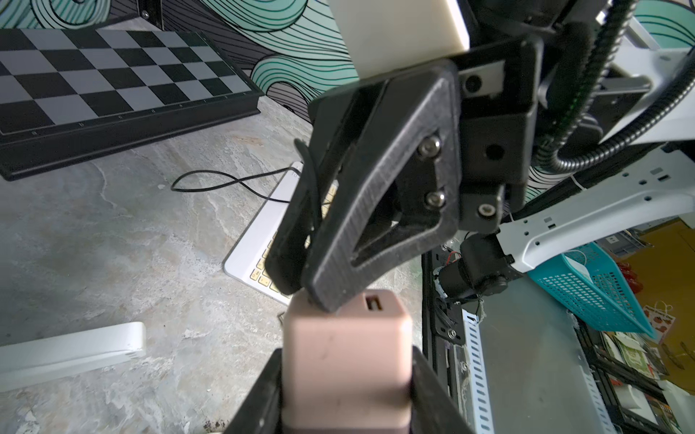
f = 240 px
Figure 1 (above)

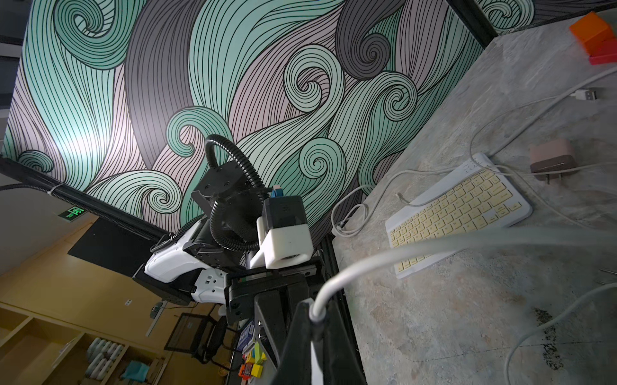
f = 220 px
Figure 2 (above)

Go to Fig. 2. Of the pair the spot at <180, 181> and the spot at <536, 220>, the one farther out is the spot at <180, 181>.
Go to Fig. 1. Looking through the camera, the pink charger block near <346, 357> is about 7.6 cm away.
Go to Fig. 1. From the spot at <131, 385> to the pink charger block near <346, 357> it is 27.5 cm.
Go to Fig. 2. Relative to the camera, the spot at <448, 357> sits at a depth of 30.5 cm.
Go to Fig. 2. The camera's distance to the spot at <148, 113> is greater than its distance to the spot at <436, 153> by 8.3 cm.
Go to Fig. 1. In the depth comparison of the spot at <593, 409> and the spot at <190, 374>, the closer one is the spot at <190, 374>.
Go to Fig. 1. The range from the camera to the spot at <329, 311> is 7.3 cm.
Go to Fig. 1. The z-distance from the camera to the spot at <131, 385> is 23.0 cm.
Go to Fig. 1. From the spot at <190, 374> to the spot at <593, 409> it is 77.8 cm.
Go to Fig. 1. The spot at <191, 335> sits 27.0 cm from the camera.
